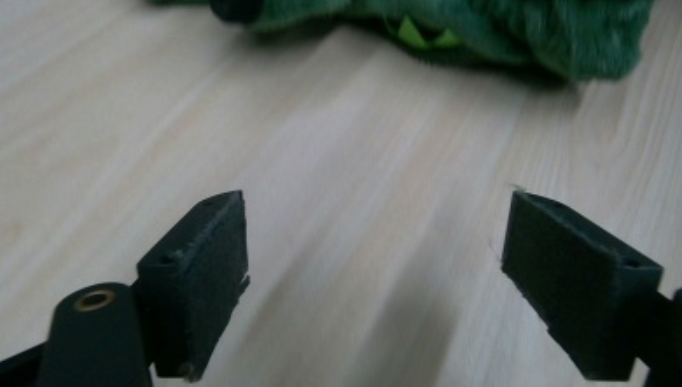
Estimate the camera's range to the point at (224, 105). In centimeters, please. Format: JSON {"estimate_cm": 15.7}
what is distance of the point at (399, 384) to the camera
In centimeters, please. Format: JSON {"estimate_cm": 11.1}
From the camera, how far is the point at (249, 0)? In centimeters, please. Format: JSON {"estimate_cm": 13.9}
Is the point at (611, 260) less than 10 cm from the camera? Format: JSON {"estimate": true}
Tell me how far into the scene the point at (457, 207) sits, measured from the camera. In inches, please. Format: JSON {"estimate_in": 5.5}
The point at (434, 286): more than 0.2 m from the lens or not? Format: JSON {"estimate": false}
